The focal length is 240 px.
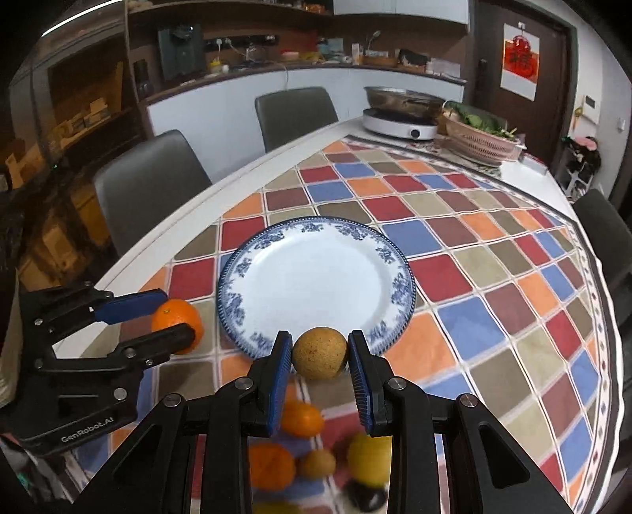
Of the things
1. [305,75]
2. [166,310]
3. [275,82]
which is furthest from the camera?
[305,75]

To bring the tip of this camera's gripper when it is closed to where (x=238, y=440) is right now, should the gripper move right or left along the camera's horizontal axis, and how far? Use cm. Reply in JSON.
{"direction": "left", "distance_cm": 2.1}

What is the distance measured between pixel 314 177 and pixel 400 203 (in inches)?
7.05

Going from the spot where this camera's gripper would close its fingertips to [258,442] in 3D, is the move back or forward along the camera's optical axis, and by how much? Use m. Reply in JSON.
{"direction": "forward", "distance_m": 0.035}

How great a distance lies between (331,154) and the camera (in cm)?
54.2

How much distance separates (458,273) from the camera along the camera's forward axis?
0.28 meters

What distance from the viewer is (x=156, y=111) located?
59.7 centimetres

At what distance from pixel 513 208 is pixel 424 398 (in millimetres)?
534

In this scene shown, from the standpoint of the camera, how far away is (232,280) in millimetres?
271

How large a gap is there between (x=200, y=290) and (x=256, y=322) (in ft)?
0.32

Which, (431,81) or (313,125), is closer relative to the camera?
(313,125)

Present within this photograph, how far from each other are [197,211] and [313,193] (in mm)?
217

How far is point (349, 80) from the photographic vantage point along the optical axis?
4.795 ft

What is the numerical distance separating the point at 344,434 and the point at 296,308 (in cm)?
13.5

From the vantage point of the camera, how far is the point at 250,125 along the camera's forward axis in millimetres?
1008

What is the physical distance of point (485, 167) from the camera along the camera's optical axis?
0.53 meters

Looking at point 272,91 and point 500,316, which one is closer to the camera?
point 500,316

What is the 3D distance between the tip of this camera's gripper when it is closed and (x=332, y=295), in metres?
0.13

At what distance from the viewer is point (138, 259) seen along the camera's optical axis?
0.33 meters

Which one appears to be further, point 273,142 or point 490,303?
point 273,142

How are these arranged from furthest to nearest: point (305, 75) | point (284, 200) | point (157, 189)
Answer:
point (305, 75) > point (157, 189) > point (284, 200)

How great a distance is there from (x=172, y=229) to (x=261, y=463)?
390mm

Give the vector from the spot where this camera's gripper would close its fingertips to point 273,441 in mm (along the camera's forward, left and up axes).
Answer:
(37, 40, -104)

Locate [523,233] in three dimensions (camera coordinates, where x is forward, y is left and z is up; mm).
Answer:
(334, -383, 72)

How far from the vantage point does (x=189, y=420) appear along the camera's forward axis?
56 millimetres

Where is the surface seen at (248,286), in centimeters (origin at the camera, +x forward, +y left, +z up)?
(27.0, 8.2, -1.6)

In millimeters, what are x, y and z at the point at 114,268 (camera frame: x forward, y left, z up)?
(314, 358, 7)
